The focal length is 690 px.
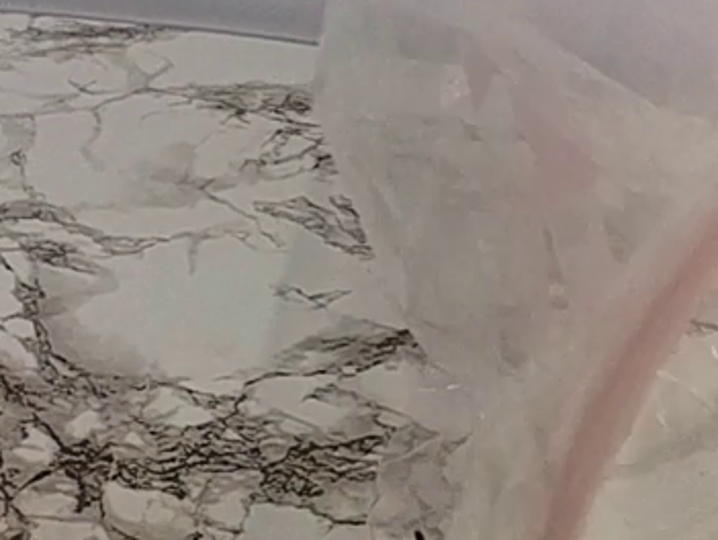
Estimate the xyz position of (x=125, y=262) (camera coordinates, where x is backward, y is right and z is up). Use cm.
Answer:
(-33.1, -11.6, 0.2)

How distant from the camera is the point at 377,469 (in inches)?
10.92

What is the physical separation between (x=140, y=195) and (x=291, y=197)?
0.083 meters

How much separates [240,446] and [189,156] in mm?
177

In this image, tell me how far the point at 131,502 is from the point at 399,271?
17.0 cm

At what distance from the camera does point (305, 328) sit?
12.55 inches

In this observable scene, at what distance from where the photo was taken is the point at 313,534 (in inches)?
10.15

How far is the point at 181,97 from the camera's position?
414 millimetres

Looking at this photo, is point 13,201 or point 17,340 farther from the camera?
point 13,201

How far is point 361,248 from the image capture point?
13.87 inches

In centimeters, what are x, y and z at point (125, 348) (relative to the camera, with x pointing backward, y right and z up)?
(-30.1, -10.6, -3.6)

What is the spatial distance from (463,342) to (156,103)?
23.8 cm

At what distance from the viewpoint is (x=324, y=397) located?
297mm

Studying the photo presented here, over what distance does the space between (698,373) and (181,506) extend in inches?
9.86

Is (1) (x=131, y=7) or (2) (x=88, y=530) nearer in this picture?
(2) (x=88, y=530)

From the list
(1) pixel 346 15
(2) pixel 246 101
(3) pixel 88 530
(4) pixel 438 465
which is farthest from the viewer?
(1) pixel 346 15

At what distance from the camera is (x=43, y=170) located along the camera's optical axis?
14.35 inches

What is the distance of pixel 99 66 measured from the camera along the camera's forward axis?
427mm

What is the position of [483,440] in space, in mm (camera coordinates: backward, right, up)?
(-290, 52, -74)

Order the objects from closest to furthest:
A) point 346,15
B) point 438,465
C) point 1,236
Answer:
point 438,465 → point 1,236 → point 346,15

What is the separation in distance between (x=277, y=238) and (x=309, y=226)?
0.019 meters

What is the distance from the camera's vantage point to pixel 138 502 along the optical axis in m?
0.258

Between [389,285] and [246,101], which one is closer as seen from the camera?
[389,285]
